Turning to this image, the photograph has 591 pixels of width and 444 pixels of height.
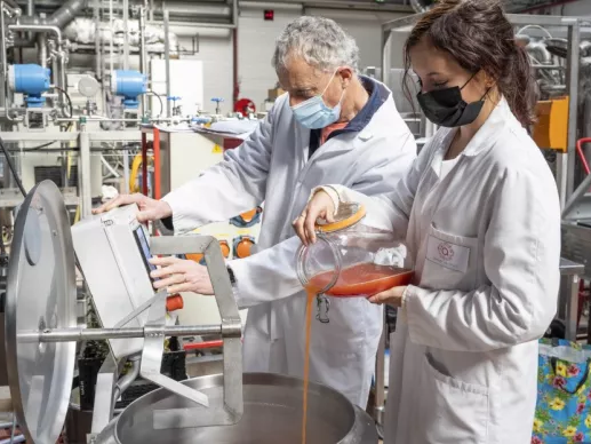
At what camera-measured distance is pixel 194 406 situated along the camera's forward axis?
3.55 ft

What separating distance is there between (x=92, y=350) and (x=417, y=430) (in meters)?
1.23

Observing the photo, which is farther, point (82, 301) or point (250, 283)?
point (82, 301)

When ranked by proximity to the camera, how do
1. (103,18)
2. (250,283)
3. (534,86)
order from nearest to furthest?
1. (534,86)
2. (250,283)
3. (103,18)

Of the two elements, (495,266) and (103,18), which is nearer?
(495,266)

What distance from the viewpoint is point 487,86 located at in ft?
3.94

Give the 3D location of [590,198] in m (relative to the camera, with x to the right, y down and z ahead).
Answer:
(1.27, -0.10, 2.90)

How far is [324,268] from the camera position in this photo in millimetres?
1364

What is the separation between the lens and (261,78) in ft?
32.0

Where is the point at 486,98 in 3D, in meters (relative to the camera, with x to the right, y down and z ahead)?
(0.34, -0.22, 1.21)

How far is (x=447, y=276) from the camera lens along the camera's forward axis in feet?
3.97

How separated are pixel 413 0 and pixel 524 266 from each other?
314 cm

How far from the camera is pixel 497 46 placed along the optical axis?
1.17m

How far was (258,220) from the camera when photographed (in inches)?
130

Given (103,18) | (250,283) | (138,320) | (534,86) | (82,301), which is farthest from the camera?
(103,18)

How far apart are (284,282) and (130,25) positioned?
684cm

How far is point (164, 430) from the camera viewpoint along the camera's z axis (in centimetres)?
109

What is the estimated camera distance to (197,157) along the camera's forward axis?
3.15 m

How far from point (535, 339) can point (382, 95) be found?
828mm

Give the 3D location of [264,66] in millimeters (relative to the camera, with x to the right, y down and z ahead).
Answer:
(-435, -2195, 9719)

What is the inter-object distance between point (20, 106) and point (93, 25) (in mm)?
4492

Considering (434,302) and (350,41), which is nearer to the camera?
(434,302)

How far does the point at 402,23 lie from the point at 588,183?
4.05ft
